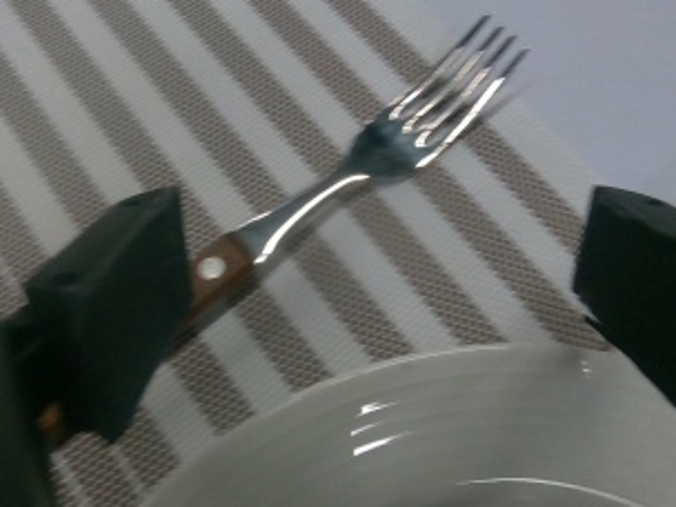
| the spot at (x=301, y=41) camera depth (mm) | 169 |
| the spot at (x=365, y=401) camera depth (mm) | 97 |
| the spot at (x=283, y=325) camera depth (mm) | 137 |
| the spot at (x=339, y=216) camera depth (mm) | 148 |
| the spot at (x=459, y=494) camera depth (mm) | 100 |
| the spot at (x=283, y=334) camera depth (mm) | 136 |
